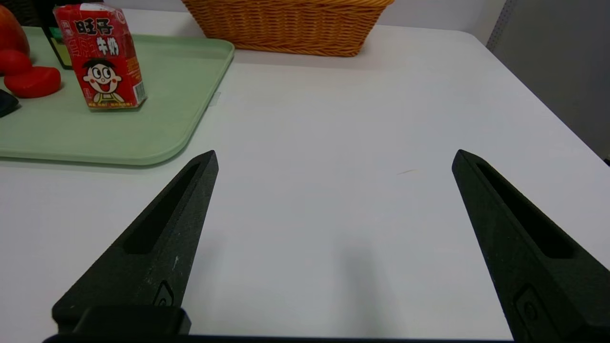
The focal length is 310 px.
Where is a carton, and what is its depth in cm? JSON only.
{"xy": [103, 55], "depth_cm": 28.2}
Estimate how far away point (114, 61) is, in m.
0.28
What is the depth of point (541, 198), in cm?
25.7
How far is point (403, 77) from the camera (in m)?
0.41
